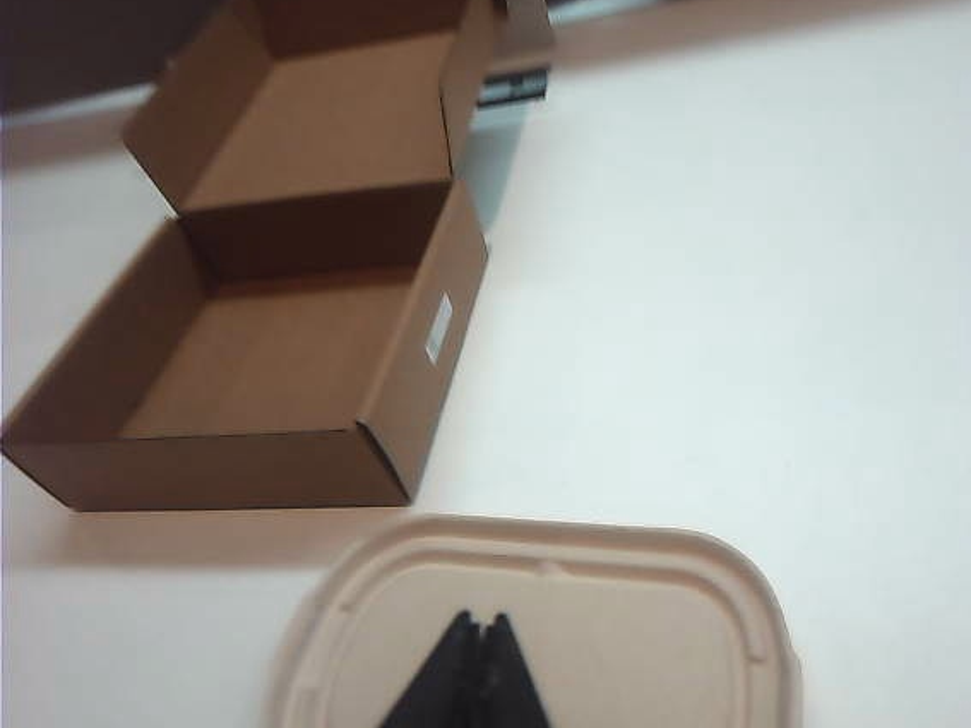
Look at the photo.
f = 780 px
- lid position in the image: (685, 636)
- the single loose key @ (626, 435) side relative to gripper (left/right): Not in frame
